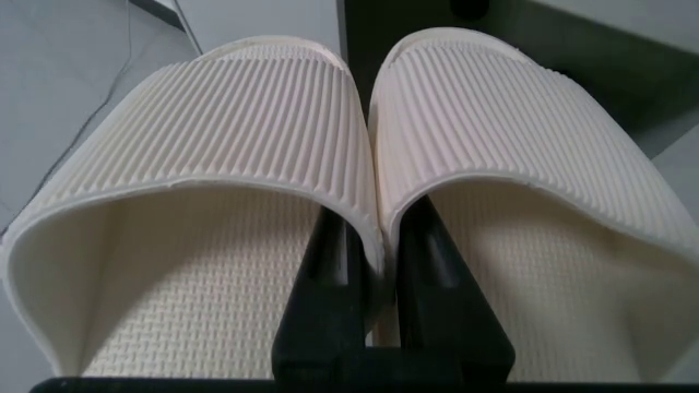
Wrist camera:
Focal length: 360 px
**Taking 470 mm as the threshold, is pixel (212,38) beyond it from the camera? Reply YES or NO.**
YES

